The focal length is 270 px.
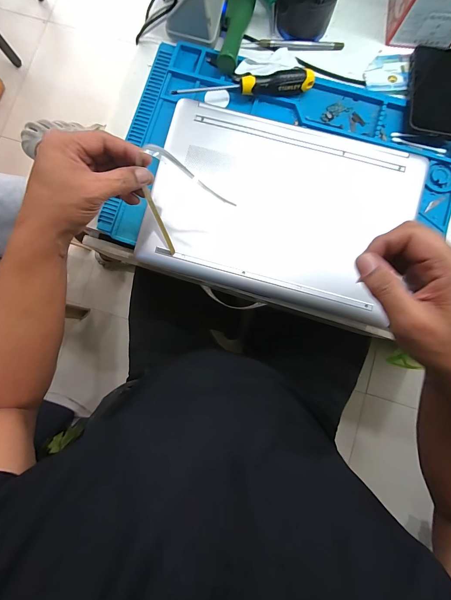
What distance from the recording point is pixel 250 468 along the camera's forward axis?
0.823 feet

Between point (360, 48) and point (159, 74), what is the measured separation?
31.9cm

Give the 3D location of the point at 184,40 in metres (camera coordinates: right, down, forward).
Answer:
(-0.064, -0.400, 0.391)

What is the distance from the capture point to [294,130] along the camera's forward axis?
0.39m

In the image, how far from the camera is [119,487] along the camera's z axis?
0.22 metres

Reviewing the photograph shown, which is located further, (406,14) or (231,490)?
(406,14)

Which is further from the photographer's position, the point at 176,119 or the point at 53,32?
the point at 53,32

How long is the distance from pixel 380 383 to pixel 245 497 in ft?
3.43

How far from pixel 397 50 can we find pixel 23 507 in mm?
714

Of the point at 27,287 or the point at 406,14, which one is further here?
the point at 406,14

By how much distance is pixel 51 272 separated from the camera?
0.29m

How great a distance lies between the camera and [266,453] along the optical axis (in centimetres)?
26.8

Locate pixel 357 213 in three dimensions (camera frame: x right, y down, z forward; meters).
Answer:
(0.166, -0.112, 0.344)

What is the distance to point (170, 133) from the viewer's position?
36.9 centimetres

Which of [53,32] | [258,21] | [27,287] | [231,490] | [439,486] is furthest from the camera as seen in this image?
[53,32]

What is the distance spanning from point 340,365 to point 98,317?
3.154 feet

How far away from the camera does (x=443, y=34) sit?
39.2cm

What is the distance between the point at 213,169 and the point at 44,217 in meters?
0.23

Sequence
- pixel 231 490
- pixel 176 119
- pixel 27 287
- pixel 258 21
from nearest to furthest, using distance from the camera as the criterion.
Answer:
pixel 231 490 → pixel 27 287 → pixel 176 119 → pixel 258 21

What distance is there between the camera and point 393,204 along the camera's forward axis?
0.36m

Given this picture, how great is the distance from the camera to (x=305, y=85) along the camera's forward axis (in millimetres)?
379

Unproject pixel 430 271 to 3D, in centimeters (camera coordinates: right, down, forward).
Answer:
(16.2, -2.4, 22.0)

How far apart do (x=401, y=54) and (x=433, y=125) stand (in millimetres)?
121
